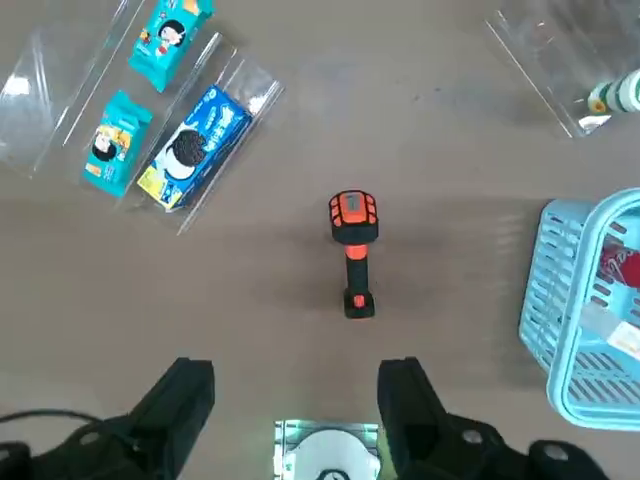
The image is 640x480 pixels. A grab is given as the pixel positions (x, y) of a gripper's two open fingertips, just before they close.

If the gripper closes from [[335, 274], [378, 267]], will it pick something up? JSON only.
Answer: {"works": true}

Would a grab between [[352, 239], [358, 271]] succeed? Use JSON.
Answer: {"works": false, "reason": "too_narrow"}

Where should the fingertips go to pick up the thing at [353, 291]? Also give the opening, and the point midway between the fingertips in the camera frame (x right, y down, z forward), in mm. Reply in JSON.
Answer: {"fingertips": [[339, 258], [372, 253]], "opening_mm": 53, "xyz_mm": [51, 18, 602]}

